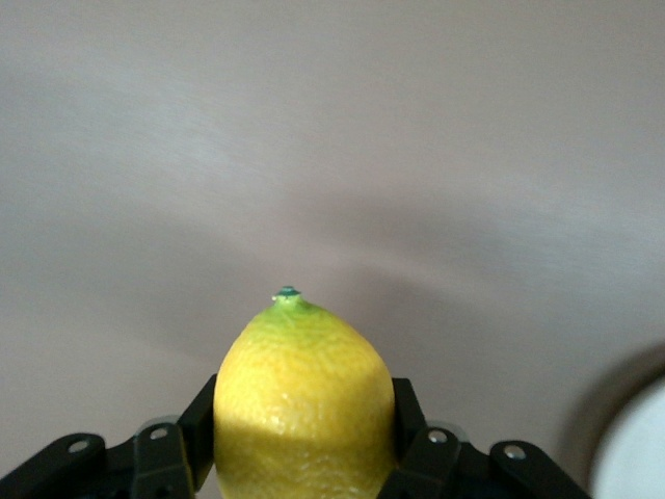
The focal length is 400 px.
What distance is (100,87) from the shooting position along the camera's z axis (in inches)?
9.48

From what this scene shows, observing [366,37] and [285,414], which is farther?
[366,37]

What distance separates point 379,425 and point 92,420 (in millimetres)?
249

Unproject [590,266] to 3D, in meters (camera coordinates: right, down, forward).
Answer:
(0.171, 0.009, 0.268)

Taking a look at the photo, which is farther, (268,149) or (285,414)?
(268,149)

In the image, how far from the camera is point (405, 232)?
0.261 meters

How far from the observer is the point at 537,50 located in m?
0.244

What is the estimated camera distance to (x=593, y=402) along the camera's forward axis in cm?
28.6

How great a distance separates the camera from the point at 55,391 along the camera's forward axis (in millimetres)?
272

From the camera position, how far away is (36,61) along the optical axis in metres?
0.237

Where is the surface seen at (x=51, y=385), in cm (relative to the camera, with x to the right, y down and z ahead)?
(-19.3, 8.9, 27.1)

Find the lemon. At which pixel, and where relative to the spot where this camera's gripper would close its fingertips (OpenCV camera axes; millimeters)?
(303, 399), offset (2, -22, -54)

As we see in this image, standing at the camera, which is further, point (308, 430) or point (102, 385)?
point (102, 385)

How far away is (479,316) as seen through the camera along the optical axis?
27.2cm

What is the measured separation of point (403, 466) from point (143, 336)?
225 millimetres

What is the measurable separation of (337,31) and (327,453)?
228 millimetres

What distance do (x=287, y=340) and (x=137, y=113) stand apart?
0.198 metres

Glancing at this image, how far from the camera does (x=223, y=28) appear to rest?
0.237 metres
